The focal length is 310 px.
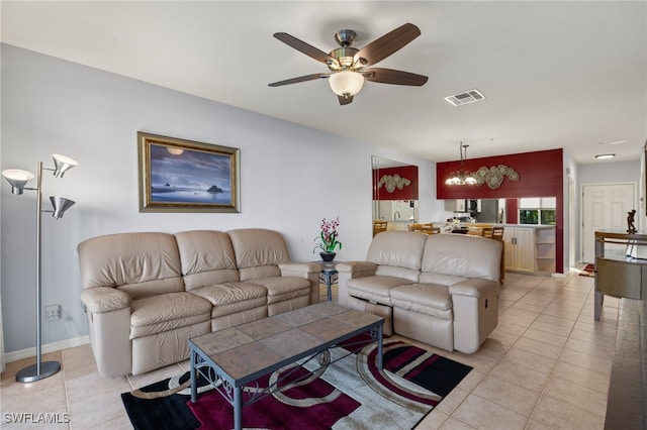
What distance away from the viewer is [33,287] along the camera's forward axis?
8.55ft

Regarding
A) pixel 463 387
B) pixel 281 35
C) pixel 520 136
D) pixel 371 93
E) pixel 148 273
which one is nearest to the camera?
pixel 281 35

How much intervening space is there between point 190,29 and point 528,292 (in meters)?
5.53

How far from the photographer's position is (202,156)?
3598mm

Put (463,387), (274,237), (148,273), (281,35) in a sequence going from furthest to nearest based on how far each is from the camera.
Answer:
(274,237)
(148,273)
(463,387)
(281,35)

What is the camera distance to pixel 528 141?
551 cm

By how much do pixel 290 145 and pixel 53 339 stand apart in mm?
3386

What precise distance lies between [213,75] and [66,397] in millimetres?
2801

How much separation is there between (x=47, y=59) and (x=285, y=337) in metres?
3.10

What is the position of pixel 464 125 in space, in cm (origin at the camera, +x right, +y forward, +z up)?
(211, 461, 134)

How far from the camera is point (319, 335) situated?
6.76ft

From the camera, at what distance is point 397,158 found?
6.70m

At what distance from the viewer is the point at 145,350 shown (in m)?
2.31

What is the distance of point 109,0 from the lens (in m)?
1.93

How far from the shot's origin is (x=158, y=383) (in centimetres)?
222

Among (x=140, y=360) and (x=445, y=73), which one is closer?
(x=140, y=360)

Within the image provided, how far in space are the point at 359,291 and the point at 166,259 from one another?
6.49 feet

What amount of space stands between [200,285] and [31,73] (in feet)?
7.63

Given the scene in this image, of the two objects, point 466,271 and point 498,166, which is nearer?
point 466,271

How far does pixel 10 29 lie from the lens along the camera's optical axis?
89.4 inches

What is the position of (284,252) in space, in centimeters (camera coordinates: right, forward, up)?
(-51, 402, -50)

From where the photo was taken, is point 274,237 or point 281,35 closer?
point 281,35

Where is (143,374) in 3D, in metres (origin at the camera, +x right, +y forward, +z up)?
(-1.37, 2.34, -1.22)
